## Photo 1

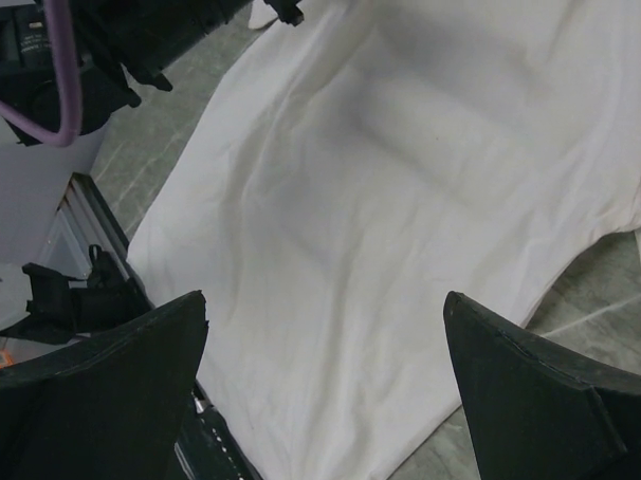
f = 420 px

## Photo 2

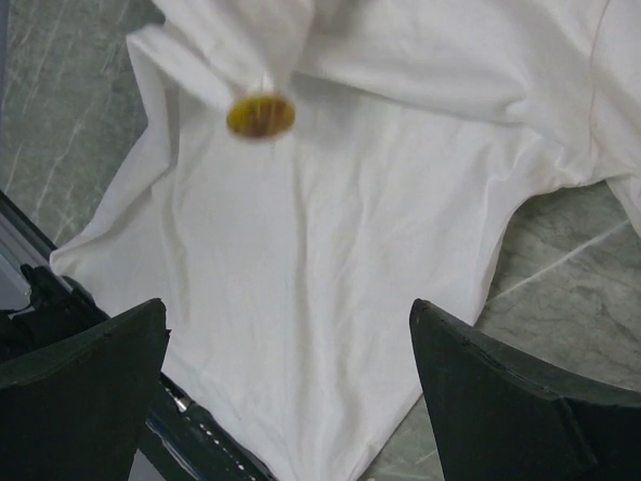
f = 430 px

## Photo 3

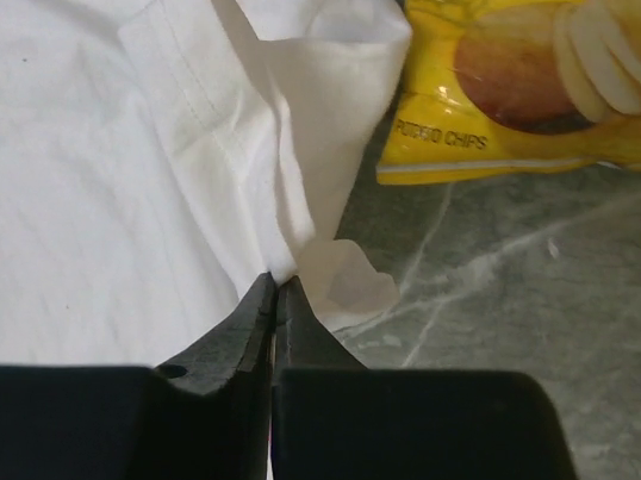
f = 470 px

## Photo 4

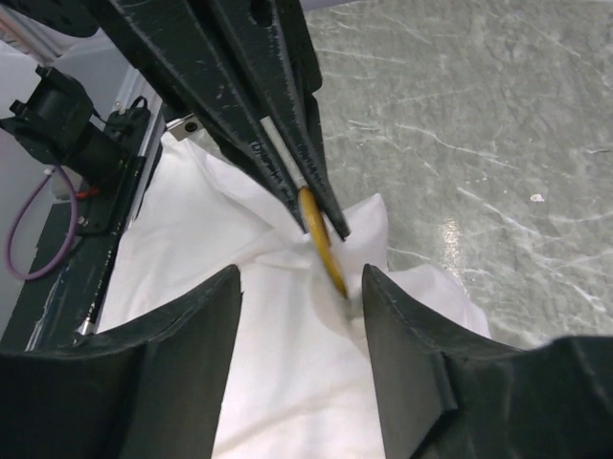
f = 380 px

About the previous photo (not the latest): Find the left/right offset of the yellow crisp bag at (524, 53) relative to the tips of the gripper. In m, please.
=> 0.079 metres to the right.
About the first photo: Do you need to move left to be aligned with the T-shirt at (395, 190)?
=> No.
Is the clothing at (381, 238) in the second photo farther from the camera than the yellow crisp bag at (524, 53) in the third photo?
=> Yes.
